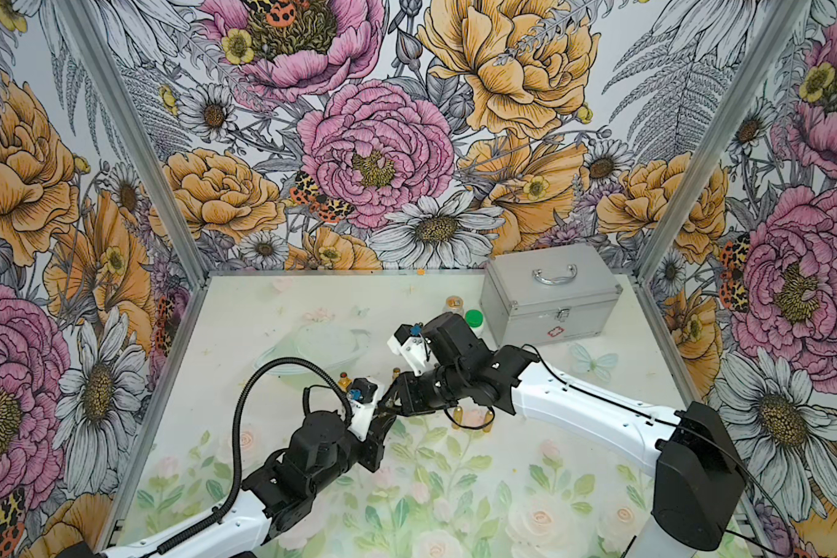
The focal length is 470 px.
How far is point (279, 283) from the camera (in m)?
1.232
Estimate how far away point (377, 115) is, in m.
0.953
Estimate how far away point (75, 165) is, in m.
0.806
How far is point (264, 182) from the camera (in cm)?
107.0
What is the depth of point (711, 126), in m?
0.965
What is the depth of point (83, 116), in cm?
83.8
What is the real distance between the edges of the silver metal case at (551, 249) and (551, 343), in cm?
21.3
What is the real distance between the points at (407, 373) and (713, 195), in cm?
80.7
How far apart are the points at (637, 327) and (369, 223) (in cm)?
70.2
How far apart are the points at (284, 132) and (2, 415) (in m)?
0.687
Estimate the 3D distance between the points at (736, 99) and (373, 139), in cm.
71.2
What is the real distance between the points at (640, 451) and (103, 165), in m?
1.002
